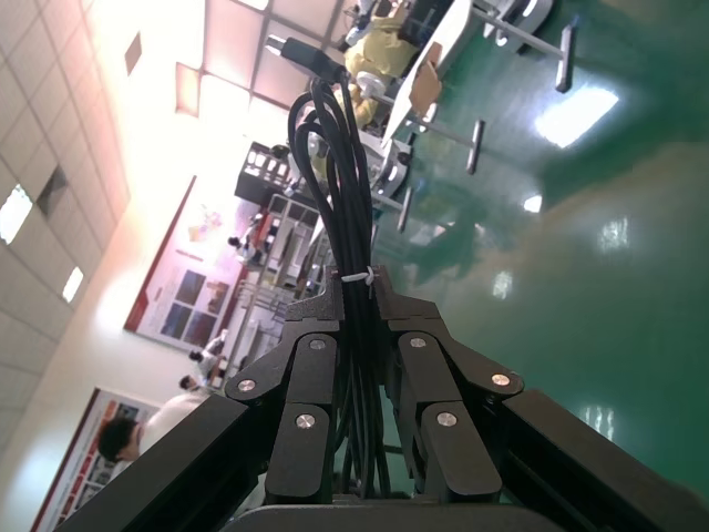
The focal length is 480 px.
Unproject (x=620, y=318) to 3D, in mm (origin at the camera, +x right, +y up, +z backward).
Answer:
(444, -89, -831)

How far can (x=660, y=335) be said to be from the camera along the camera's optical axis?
0.733 metres

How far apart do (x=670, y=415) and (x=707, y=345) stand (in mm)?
103

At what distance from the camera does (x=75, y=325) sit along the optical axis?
636.2 cm

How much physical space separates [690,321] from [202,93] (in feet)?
23.833

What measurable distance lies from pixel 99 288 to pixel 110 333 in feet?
2.134

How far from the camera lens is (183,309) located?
6589 millimetres

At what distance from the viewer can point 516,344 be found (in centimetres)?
112.5

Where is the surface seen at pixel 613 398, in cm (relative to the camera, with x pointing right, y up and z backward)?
(40.2, -20.7, -77.2)

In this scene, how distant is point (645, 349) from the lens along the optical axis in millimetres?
750

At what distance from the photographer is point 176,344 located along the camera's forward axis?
6.452 metres

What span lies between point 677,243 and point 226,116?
717.6 cm

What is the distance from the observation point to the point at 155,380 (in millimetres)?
6379

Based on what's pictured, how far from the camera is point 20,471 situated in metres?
5.890

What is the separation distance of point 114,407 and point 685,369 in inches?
200.08

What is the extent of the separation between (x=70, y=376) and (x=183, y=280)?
195.5 centimetres

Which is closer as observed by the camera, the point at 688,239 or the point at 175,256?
the point at 688,239

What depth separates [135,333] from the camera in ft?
21.222

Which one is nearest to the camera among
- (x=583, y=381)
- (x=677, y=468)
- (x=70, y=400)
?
(x=677, y=468)

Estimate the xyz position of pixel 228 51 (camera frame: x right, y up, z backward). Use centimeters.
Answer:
(-167.6, 284.9, -632.3)

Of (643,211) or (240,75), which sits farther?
(240,75)

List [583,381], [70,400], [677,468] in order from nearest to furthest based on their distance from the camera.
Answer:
[677,468] < [583,381] < [70,400]

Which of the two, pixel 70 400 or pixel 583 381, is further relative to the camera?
pixel 70 400
